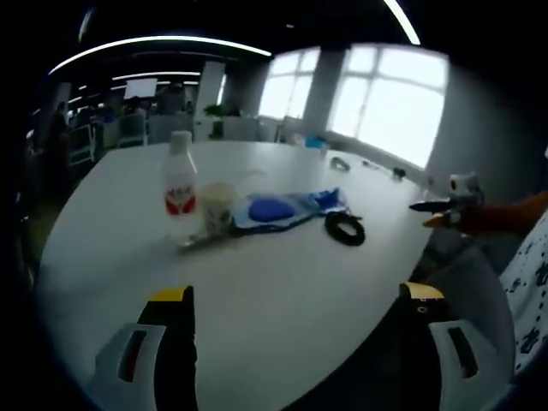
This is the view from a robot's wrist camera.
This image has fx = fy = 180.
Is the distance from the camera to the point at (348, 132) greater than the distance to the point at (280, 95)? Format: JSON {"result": false}
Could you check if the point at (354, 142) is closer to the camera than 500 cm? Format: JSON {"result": true}
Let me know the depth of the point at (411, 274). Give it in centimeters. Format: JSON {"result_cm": 32.0}
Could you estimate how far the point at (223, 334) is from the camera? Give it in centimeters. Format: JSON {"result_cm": 16.1}
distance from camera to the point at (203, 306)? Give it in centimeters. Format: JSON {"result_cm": 18.4}
